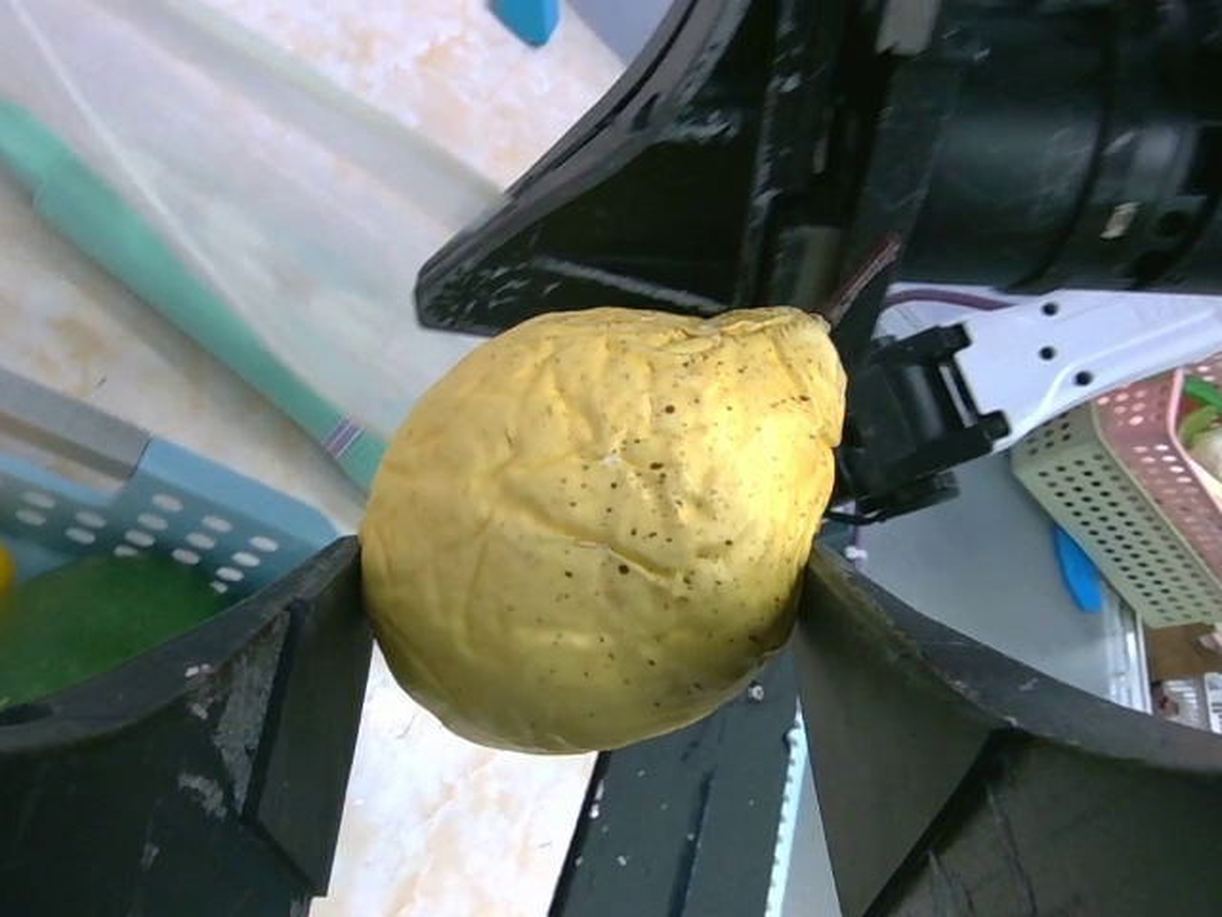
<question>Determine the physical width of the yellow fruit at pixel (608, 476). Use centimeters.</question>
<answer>6.8 centimeters</answer>
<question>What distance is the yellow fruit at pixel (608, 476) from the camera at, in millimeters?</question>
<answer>110 millimeters</answer>
